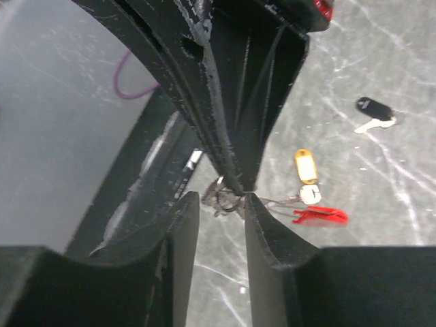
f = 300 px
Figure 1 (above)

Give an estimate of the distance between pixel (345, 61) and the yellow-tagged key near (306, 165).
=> 16.6cm.
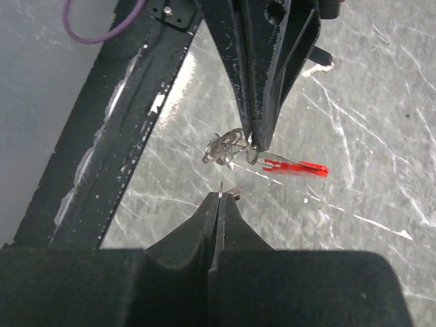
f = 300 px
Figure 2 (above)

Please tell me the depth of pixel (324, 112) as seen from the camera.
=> 45.0cm.
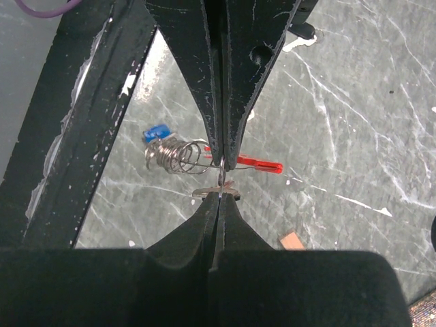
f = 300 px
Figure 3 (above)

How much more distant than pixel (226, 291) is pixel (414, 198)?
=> 41.7cm.
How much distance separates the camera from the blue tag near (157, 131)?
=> 42.4cm.
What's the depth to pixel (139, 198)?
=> 42.9cm.
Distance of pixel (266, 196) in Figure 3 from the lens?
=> 43.7cm.
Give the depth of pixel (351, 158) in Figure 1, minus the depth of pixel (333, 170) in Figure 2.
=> -6.3cm.
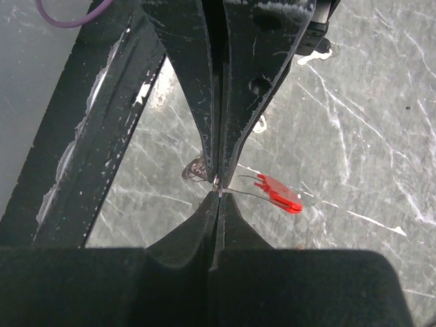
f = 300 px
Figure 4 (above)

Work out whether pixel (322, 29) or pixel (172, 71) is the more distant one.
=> Pixel (172, 71).
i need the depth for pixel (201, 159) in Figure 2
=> 44.8cm.
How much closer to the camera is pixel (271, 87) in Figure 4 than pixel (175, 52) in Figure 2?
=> 35.1cm.
